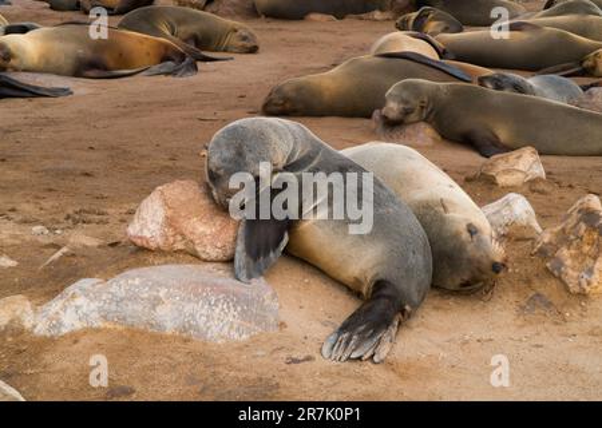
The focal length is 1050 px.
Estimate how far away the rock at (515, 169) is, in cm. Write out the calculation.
Edges: (476, 176), (540, 158)
Real span ~ 37.7 cm
Apparent span = sqrt((540 - 476)**2 + (176 - 158)**2) = 66 px
Distance from the camera = focal length * real span / apparent span = 1050 * 37.7 / 66 = 599.8 cm
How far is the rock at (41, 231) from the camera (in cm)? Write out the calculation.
Edges: (31, 230), (49, 230)
Real span ~ 7.8 cm
Apparent span = 49 - 31 = 18 px
Distance from the camera = focal length * real span / apparent span = 1050 * 7.8 / 18 = 455.0 cm
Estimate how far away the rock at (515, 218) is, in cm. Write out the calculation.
Edges: (508, 192), (532, 238)
Real span ~ 24.3 cm
Apparent span = sqrt((532 - 508)**2 + (238 - 192)**2) = 52 px
Distance from the camera = focal length * real span / apparent span = 1050 * 24.3 / 52 = 490.7 cm
